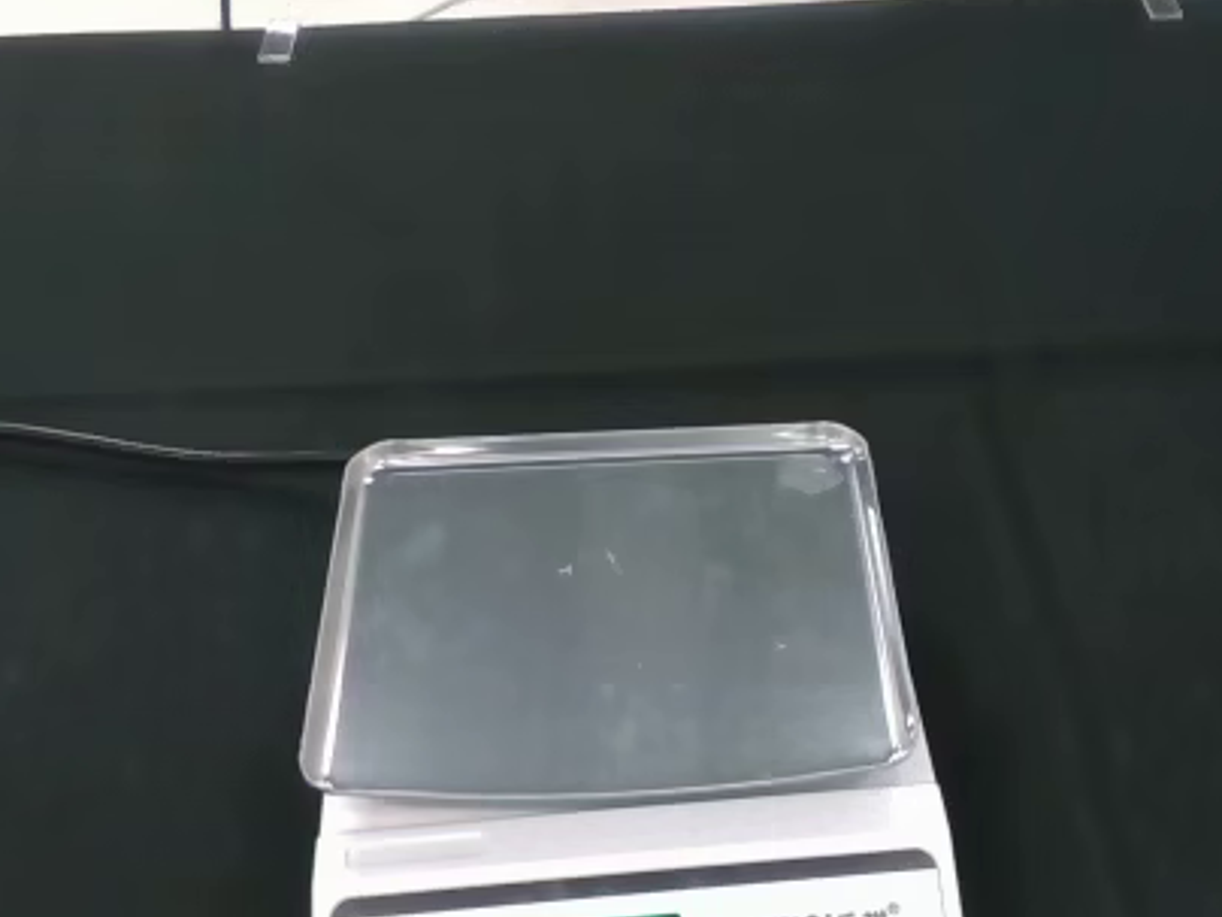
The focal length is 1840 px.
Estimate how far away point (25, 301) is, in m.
0.845
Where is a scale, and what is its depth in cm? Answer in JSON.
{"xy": [636, 879], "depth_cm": 54.3}
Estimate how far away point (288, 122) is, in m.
0.961
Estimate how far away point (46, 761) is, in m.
0.641
